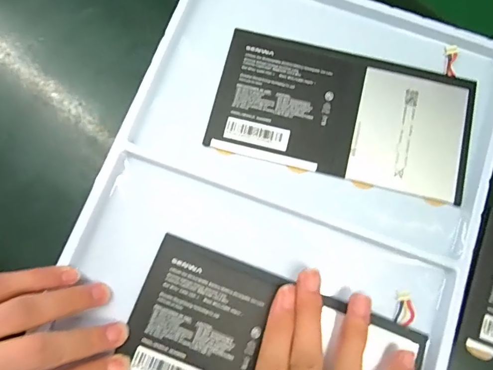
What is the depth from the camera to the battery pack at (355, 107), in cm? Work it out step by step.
Edges: (218, 85), (468, 144)
Real size parallel to the image plane ~ 17.6 cm
Apparent size = sqrt((468 - 218)**2 + (144 - 85)**2) = 257 px
Focal length ~ 400 px
Distance from the camera = focal length * real size / apparent size = 400 * 17.6 / 257 = 27.4 cm
